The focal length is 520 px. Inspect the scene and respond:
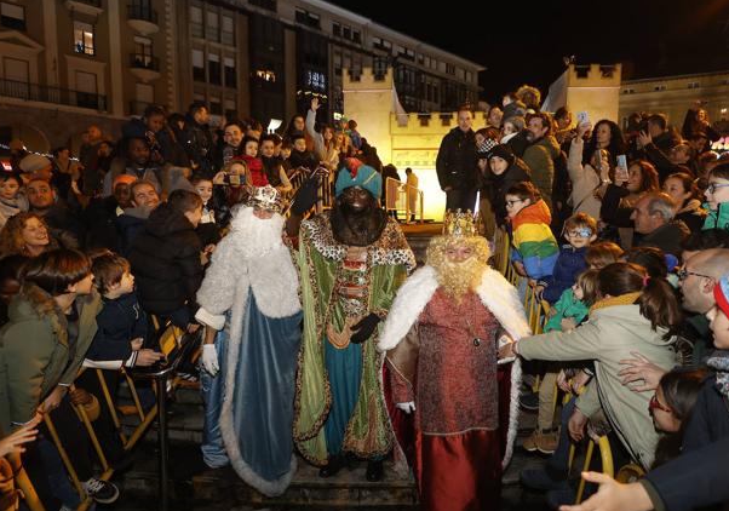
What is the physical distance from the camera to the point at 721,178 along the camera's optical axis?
11.7ft

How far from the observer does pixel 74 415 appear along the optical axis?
3.68 metres

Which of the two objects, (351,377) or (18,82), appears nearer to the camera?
(351,377)

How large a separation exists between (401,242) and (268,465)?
2.08 metres

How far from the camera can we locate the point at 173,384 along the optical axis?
16.3ft

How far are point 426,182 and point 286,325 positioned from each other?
19.0 metres

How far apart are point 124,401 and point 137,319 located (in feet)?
4.70

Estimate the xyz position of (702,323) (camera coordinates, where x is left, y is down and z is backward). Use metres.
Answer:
(-1.97, 0.40, -2.97)

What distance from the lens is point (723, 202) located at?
3.48 m

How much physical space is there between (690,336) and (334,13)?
46.2m

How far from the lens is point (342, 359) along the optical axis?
4250mm

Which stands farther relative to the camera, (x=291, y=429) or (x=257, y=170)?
(x=257, y=170)

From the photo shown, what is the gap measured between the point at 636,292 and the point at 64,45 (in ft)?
106

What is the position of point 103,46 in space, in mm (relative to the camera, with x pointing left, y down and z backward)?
(14719, -11794, -29313)

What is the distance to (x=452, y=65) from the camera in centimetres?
5864

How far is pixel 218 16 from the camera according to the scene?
117 feet

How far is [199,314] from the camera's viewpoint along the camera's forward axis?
4041 millimetres

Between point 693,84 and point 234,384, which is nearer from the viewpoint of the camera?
point 234,384

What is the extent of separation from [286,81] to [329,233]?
39.4 m

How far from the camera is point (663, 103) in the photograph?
44.7 meters

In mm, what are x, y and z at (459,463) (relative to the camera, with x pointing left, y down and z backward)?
(-630, 1373, -3414)

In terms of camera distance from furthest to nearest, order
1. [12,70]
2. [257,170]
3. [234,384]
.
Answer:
1. [12,70]
2. [257,170]
3. [234,384]

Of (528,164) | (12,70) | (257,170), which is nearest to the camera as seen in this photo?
(528,164)
